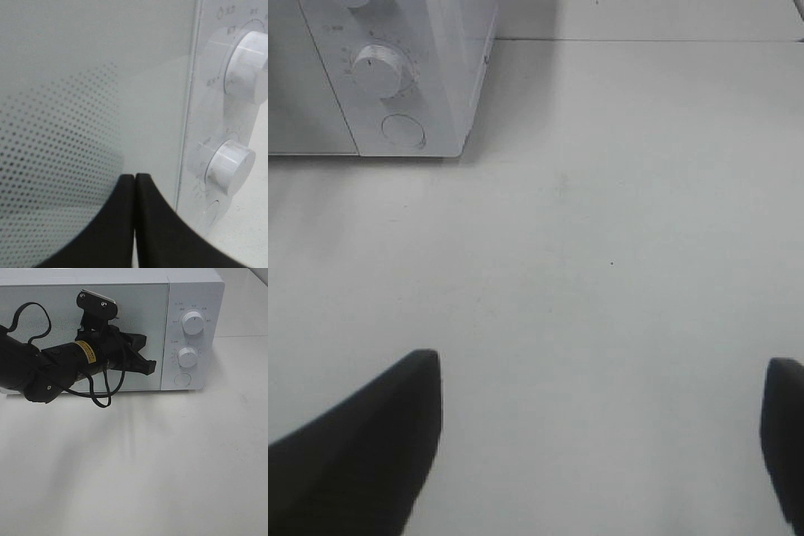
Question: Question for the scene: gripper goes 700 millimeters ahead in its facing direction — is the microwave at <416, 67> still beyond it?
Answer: No

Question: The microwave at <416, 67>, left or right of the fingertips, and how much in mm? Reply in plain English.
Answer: Looks like 142 millimeters left.

